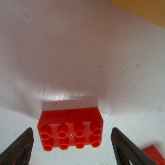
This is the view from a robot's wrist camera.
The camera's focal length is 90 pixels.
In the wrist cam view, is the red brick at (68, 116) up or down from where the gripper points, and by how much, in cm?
up: 1.3
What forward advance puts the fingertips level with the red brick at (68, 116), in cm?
0.9
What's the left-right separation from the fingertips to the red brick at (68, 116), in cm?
left: 0.3
